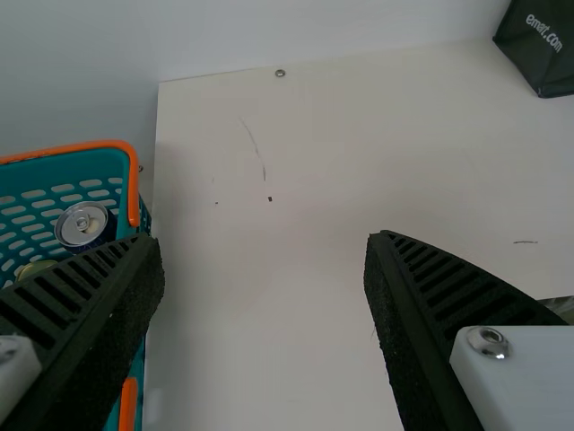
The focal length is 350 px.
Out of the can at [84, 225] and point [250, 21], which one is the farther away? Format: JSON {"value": "point [250, 21]"}
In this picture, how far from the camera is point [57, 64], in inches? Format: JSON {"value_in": 17.6}
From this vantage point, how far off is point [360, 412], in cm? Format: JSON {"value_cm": 27.3}
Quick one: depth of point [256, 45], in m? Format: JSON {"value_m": 0.468}
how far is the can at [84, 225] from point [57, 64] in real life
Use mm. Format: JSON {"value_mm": 237}
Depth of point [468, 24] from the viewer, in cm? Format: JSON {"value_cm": 48.5}
